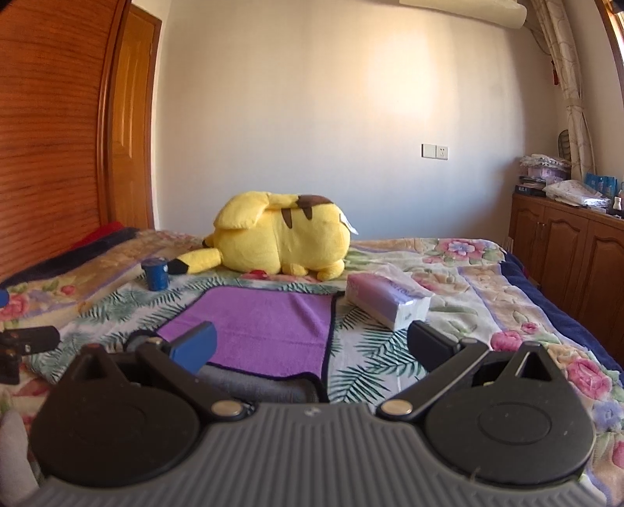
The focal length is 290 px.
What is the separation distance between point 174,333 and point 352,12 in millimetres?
1963

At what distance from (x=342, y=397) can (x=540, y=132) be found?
2061 millimetres

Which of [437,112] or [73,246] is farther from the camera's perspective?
[437,112]

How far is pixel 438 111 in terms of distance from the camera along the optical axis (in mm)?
1466

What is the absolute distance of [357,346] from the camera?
427 millimetres

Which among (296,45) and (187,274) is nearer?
(187,274)

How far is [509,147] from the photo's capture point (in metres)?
1.436

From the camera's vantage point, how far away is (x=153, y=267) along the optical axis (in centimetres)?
56.4

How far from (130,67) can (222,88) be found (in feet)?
2.277

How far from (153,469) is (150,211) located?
213.6 centimetres

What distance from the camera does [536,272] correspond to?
1.243m

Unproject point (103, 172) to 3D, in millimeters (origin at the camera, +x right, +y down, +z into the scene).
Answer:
(-774, -310, 825)

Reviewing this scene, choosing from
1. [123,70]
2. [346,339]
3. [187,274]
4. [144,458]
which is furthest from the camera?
[123,70]

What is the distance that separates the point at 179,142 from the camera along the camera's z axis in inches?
67.72

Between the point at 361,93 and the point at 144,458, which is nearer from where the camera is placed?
the point at 144,458

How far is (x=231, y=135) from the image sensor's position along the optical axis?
1670mm

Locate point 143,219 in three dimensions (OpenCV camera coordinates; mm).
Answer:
(-1187, -255, 1755)

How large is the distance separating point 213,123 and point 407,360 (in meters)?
1.809

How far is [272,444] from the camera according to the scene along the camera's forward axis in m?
0.045

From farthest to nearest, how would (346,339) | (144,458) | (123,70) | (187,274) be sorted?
(123,70)
(187,274)
(346,339)
(144,458)

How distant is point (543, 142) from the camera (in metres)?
1.364

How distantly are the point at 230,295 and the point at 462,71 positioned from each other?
182.7 centimetres

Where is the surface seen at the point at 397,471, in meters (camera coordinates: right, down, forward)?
(0.014, 0.037, 0.038)
